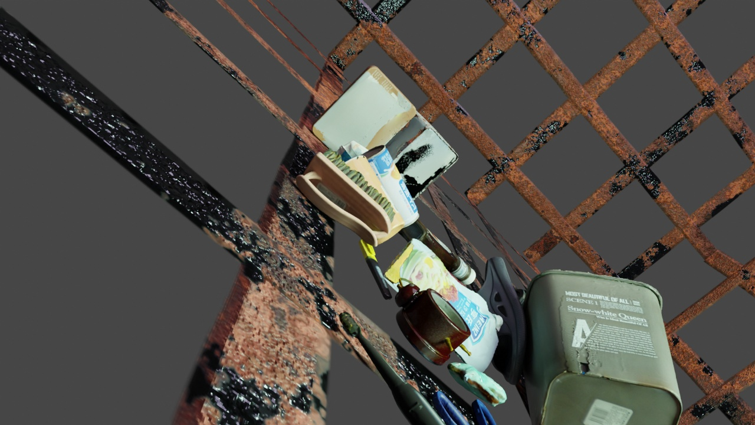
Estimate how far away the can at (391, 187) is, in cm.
89.5
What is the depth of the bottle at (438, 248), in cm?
104.8
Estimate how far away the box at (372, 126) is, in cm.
108.8
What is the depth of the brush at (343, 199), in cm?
74.4
